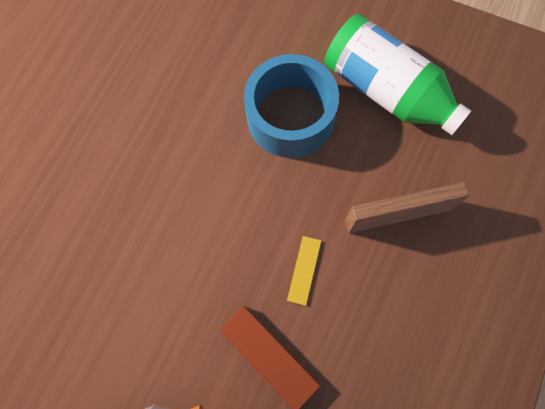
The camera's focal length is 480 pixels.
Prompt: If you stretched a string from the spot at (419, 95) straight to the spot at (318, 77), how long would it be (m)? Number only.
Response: 0.10

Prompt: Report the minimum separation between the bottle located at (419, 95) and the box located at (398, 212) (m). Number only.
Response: 0.06

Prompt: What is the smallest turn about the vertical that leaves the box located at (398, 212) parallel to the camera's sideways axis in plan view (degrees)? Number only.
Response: 12

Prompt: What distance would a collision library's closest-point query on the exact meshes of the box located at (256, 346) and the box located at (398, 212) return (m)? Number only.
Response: 0.13

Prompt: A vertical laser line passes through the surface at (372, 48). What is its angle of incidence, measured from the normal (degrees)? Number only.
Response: 12

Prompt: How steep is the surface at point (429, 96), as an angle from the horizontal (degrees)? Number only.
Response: 39

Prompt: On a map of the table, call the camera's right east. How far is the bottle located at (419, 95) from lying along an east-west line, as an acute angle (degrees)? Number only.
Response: 40

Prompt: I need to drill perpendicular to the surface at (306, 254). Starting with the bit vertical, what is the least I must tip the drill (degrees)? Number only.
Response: 0

